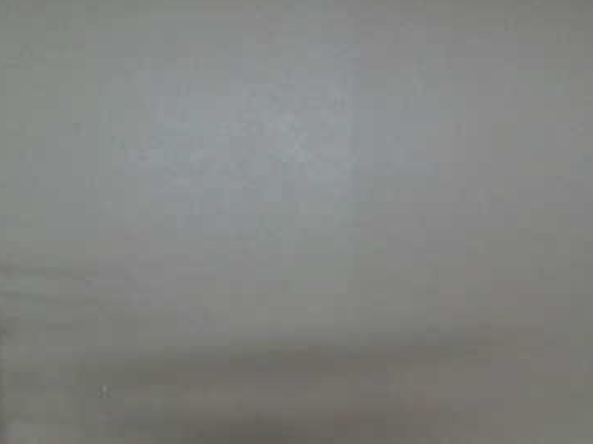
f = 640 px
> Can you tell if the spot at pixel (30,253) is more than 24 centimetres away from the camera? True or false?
True
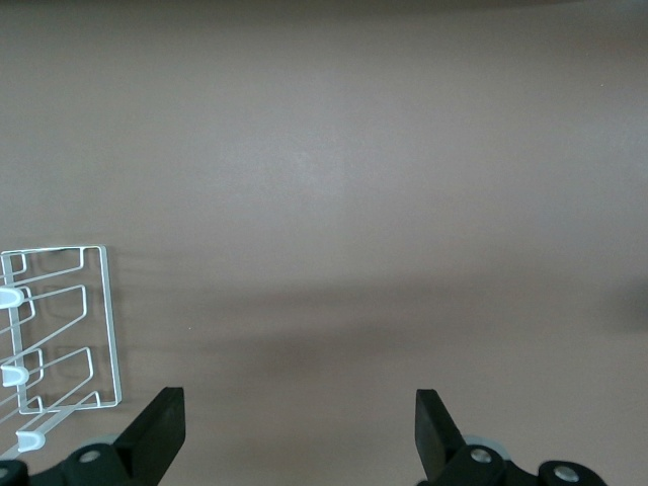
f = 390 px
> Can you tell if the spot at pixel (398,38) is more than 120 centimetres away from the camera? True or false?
False
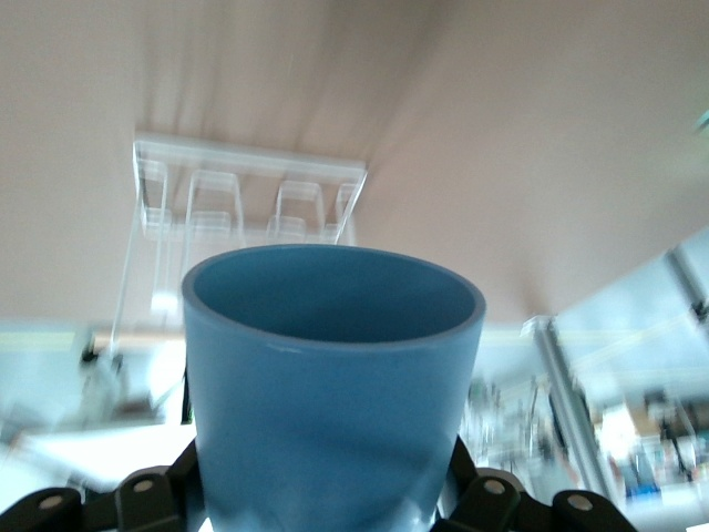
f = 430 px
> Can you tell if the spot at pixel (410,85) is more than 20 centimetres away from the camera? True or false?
True
